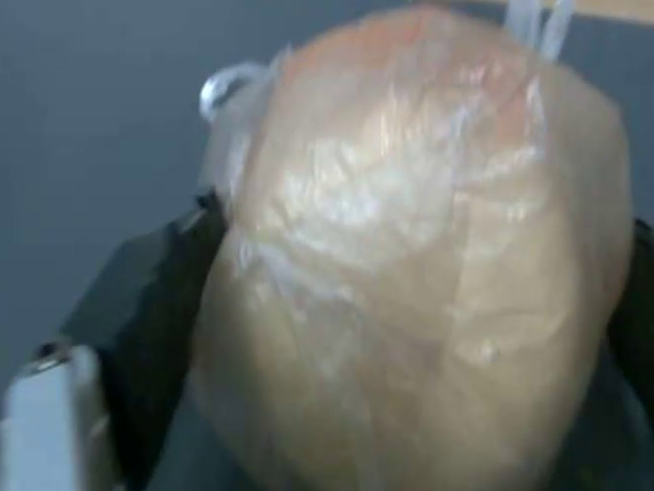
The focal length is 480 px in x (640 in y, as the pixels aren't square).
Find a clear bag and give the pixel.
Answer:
[416, 190]

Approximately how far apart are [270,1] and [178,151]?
80 millimetres

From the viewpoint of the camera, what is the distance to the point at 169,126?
185 millimetres

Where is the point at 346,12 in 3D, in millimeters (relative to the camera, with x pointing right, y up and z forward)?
(9, 77, 208)

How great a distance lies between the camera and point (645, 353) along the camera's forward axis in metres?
0.10

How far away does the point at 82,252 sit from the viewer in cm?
15.8

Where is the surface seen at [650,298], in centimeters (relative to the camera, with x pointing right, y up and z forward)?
(6.9, -0.8, 9.7)

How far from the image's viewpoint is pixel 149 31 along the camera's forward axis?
224 millimetres

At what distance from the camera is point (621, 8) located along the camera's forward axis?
183mm

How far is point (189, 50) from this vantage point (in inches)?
8.25

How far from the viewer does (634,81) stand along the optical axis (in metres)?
0.16

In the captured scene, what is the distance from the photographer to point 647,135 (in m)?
0.14
